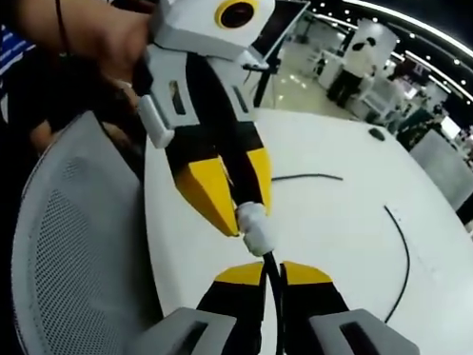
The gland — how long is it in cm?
3.3

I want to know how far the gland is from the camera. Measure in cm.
11.1

